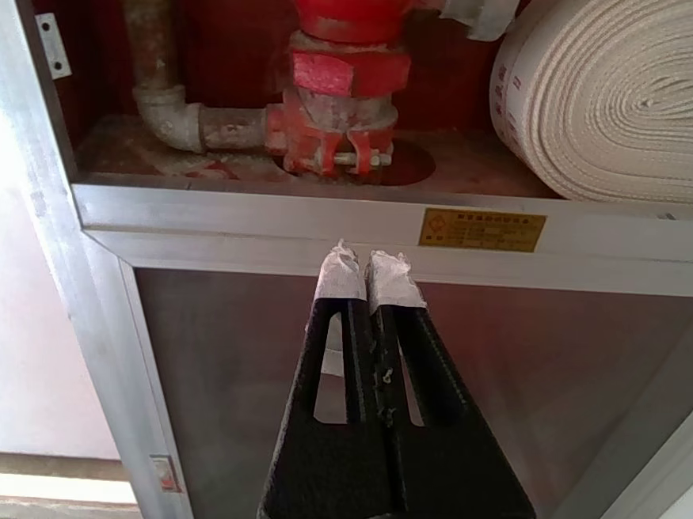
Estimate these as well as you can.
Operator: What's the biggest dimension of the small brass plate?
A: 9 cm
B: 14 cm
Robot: A
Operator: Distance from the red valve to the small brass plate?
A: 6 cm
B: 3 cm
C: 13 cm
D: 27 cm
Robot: C
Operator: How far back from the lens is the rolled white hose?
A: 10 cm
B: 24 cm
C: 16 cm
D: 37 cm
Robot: D
